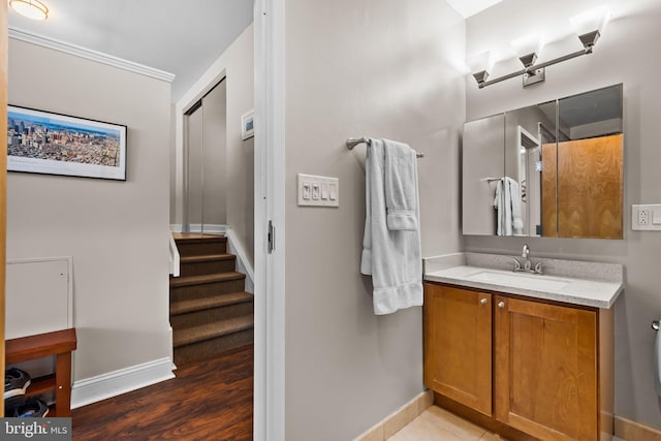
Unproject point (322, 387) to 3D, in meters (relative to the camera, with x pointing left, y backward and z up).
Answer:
(0.03, -1.28, -0.70)

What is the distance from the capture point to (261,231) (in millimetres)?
1161

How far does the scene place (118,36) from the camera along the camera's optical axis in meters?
2.80

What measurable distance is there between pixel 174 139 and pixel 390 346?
171 inches

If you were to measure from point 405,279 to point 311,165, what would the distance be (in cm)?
70

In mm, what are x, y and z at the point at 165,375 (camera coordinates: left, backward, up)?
(1142, -2135, -1074)

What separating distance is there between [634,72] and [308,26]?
1.65m

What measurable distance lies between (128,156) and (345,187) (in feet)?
5.19

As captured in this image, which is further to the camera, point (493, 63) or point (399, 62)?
point (493, 63)

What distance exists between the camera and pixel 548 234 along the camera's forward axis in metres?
1.77

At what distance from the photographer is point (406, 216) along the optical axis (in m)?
1.41

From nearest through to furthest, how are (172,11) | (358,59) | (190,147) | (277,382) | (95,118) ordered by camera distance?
(277,382) < (358,59) < (95,118) < (172,11) < (190,147)

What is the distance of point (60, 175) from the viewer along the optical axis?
179 cm

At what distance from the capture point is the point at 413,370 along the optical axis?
170 cm

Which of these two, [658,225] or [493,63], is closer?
[658,225]

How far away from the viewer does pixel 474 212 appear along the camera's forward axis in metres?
2.02

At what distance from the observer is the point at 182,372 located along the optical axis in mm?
2229

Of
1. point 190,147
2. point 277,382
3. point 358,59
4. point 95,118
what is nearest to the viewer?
point 277,382

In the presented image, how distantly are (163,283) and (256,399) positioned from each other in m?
1.36

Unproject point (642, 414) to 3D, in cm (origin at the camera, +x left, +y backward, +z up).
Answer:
(-151, -149, -94)

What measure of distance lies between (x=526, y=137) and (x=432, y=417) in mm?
1697

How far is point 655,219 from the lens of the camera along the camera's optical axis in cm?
147

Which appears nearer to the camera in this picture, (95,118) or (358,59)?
(358,59)
